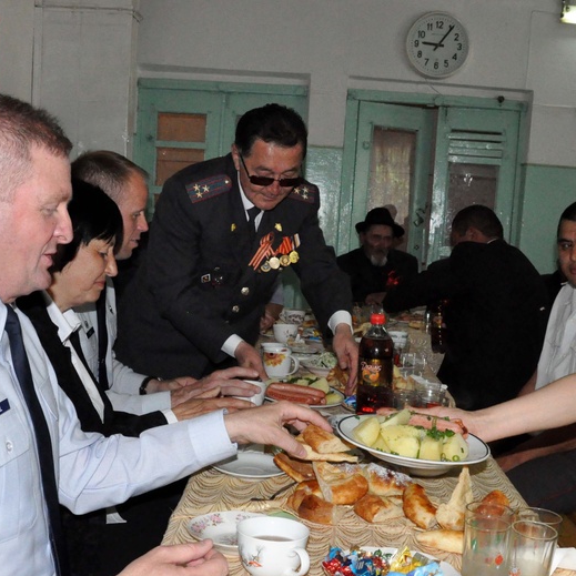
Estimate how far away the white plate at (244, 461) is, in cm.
222.9
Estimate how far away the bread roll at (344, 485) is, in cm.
189.1
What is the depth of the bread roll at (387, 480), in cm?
196.1
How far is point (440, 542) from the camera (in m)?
1.696
